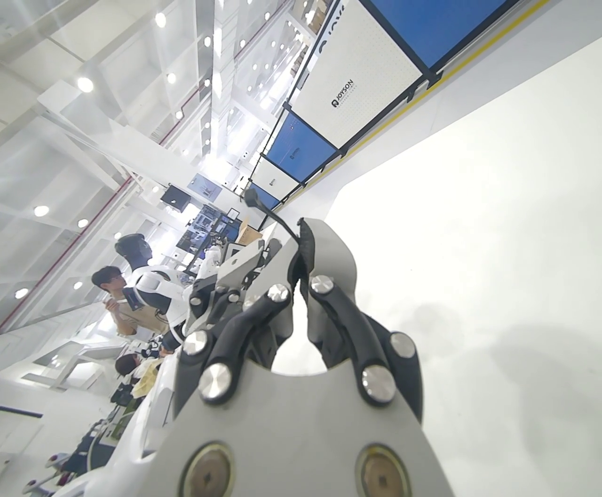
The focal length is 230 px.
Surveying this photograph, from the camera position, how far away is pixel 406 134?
1.84 m

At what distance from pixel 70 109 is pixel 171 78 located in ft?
7.14

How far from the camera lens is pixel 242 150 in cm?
595.7

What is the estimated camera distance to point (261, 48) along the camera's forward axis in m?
5.40

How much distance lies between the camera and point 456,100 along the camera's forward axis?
4.898 ft

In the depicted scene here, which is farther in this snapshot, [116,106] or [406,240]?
[116,106]

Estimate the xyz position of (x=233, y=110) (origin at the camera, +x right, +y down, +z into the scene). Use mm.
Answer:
(-1923, -3437, 5732)

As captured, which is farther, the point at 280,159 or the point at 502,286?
the point at 280,159

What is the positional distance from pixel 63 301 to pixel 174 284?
17.950ft

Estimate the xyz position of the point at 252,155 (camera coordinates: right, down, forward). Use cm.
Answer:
(-145.7, -230.1, 592.7)

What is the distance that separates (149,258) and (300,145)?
8.554 ft

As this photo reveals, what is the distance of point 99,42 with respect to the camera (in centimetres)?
311.6

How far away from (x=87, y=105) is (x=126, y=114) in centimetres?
104.9

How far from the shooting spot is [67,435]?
3.49m

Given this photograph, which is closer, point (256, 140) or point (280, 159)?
point (280, 159)

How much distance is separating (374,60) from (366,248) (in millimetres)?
2355

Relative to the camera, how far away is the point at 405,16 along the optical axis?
166.5 cm

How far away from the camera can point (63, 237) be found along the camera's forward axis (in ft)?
13.95

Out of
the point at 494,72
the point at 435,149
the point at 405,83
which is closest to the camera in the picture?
the point at 435,149

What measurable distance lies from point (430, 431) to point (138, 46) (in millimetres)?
5923

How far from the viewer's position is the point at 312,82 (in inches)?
95.35

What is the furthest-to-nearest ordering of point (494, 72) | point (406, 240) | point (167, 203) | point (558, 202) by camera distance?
point (167, 203) > point (494, 72) > point (406, 240) > point (558, 202)

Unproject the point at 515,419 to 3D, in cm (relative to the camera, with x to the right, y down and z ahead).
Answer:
(15.5, 13.4, 15.5)
